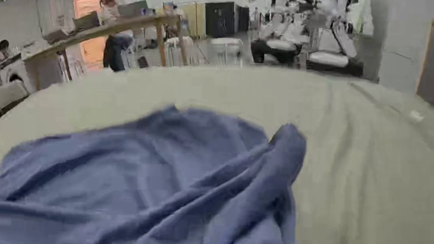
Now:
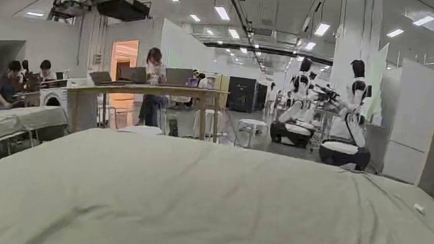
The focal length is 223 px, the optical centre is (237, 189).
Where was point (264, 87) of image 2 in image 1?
[246, 9]
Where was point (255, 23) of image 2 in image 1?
out of view
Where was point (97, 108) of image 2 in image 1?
[61, 68]
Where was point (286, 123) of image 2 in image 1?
[267, 40]
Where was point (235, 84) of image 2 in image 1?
[211, 10]
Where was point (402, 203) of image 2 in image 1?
[394, 111]
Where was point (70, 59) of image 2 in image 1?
[32, 30]
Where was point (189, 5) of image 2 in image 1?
out of view
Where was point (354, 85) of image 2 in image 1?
out of view
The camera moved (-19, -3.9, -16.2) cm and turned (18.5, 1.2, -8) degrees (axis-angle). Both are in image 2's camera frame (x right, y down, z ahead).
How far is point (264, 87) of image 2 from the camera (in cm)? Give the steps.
In image 1: (246, 9)
Lens distortion: too large to triangulate
Depth ~ 725.9 cm
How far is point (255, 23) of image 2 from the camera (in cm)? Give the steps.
In image 1: out of view, so can't triangulate
Depth ~ 670.5 cm
